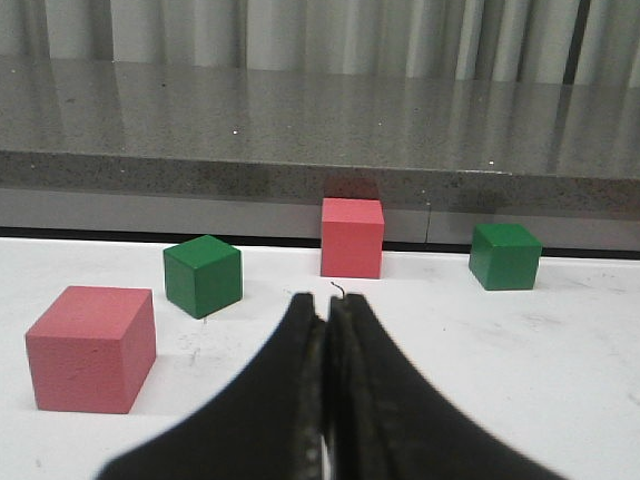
Input: Taking the point at (620, 421) as the reference, how far behind it is the point at (102, 155) in depth? I need it in centimetres. Reply in plain English.
Output: How much farther the point at (102, 155) is than the point at (620, 421) from the camera: 18.2 centimetres.
Input: Taking the point at (274, 438) as the reference, how far behind it is the point at (375, 195) in depth? I need it in centimetres. Reply in plain English.
Output: How much farther the point at (375, 195) is than the point at (274, 438) from the camera: 50.6 centimetres.
Input: Taking the point at (352, 479) as the reference, how far behind it is the point at (352, 5) in depth? I need it in centimetres. Reply in plain English.
Output: How much farther the point at (352, 5) is than the point at (352, 479) from the camera: 100.3 centimetres.
Input: please estimate depth for the point at (308, 36)
I need it in centimetres. Reply in plain English.
Output: From the viewpoint of this photo, the point at (308, 36) is 114.0 centimetres away.
Input: What's the spatial distance between the point at (375, 195) and the point at (352, 479)? I need it in centimetres. Reply in plain English.
Output: The estimated distance from the point at (352, 479) to the point at (375, 195) is 50.3 centimetres.
